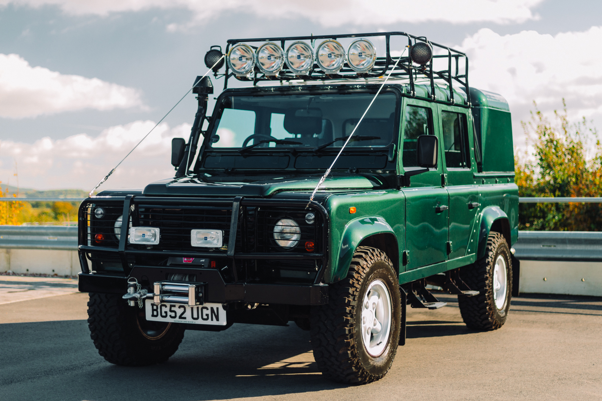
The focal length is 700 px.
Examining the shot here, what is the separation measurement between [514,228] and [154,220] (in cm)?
488

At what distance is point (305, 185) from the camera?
5199mm

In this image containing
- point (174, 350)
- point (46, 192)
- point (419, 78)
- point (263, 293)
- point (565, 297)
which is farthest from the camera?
point (46, 192)

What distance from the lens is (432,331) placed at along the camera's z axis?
7.50 m

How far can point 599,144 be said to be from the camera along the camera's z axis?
57.6ft

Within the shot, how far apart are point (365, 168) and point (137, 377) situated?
249 centimetres

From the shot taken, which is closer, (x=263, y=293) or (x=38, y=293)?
(x=263, y=293)

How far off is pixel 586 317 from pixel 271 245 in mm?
4996

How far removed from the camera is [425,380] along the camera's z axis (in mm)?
5352

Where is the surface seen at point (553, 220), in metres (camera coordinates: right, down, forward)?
(6.18, 0.50, 17.25)

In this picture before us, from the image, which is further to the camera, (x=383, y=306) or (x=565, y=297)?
(x=565, y=297)

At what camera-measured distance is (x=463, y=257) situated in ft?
23.0

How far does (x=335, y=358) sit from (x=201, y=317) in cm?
99

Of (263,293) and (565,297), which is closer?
(263,293)

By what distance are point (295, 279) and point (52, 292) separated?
6.18 m

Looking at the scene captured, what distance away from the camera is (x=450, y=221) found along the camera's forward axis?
6652 mm

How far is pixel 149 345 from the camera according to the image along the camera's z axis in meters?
5.83

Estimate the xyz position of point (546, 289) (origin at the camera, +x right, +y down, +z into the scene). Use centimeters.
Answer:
(342, 124, 980)

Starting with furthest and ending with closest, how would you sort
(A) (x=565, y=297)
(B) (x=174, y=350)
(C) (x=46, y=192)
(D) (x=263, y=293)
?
(C) (x=46, y=192)
(A) (x=565, y=297)
(B) (x=174, y=350)
(D) (x=263, y=293)

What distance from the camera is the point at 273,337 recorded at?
23.6ft

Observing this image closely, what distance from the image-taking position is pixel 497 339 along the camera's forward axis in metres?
7.04

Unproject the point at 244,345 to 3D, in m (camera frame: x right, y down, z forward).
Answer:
(-0.54, 1.39, 6.74)

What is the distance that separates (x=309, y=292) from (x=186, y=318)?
1.00 metres
